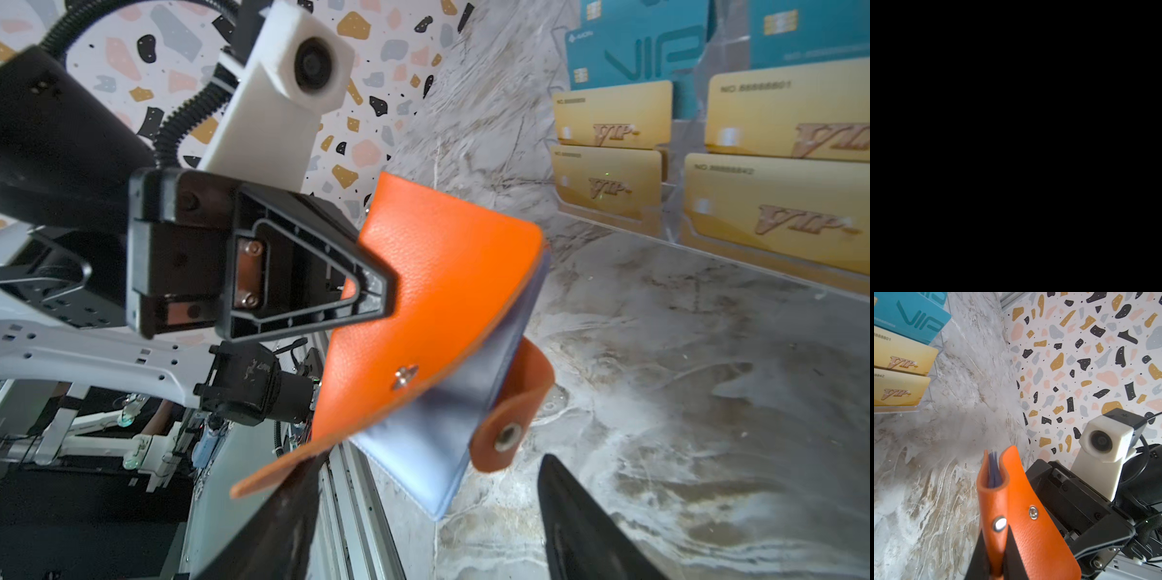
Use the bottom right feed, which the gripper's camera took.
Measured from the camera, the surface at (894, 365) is 16.0 centimeters away.
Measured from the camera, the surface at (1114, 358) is 62.0 centimeters away.
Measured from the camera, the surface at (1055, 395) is 68.7 centimeters away.
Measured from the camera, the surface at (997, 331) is 56.1 centimeters away.
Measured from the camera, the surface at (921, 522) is 19.9 centimeters away.
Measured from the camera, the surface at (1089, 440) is 17.3 centimeters away.
